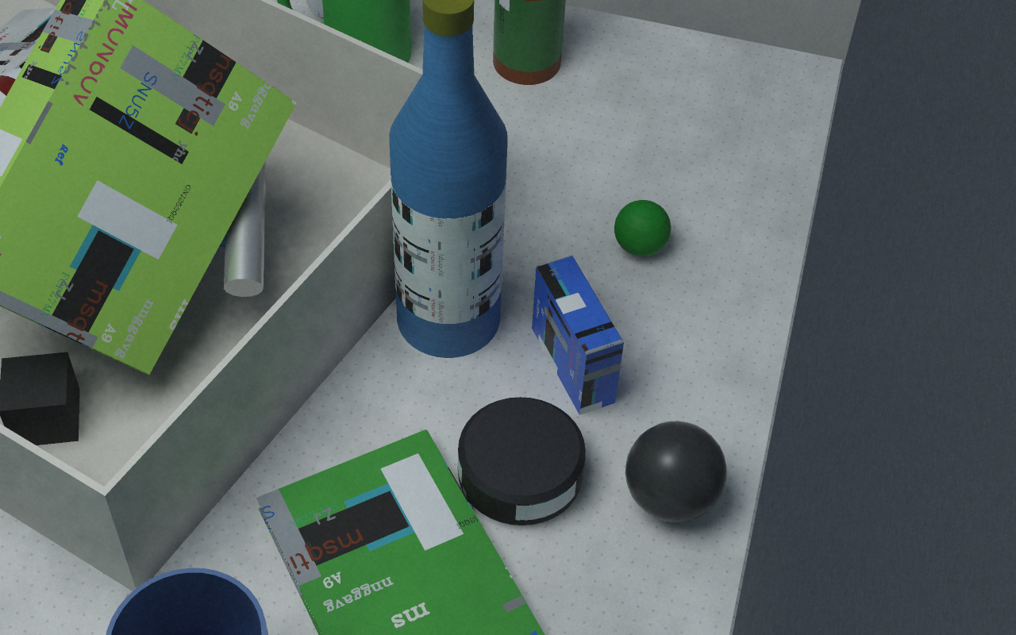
Need depth of the can at (521, 460) from the camera. Give it in centimeters.
101.7
Please report the distance between the lens and the box at (576, 334). Give it in centimeters.
103.7
Distance of the bottle at (448, 194) from the lens, in centimeters?
97.5
Next: the spot at (459, 375) or the spot at (887, 191), which is closer to the camera?
spot at (459, 375)
How much further from the lens than the ball at (675, 471) is the spot at (975, 370), in centimeters?
101.7
Find the distance between the spot at (148, 409) and the camera. Give it in centimeters.
107.2
